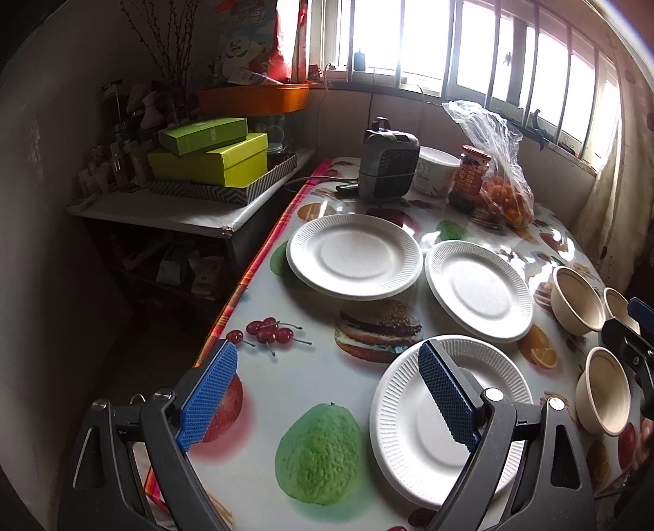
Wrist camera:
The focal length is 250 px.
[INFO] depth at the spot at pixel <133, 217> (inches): 17.0
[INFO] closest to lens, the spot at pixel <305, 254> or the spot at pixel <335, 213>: spot at pixel <305, 254>
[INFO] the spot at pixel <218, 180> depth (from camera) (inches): 16.6
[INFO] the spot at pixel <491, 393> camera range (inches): 2.6
